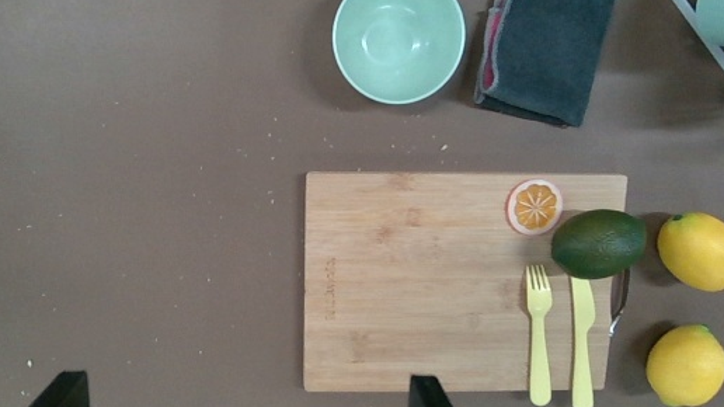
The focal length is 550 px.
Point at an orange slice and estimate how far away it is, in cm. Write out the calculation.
Position in the image: (533, 202)
Edge pixels: (534, 180), (534, 235)
Apparent size = 235 − 180 = 55 px
Physical size ≈ 5.6 cm
Depth = focal length × physical size ÷ apparent size = 550 × 5.6 ÷ 55 = 56.0 cm
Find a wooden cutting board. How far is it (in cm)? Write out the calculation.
Position in the image: (416, 257)
Edge pixels: (465, 174), (465, 390)
Apparent size = 390 − 174 = 216 px
Physical size ≈ 23.5 cm
Depth = focal length × physical size ÷ apparent size = 550 × 23.5 ÷ 216 = 59.8 cm
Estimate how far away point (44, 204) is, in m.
0.564
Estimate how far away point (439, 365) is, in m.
0.579
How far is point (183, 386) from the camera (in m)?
0.596
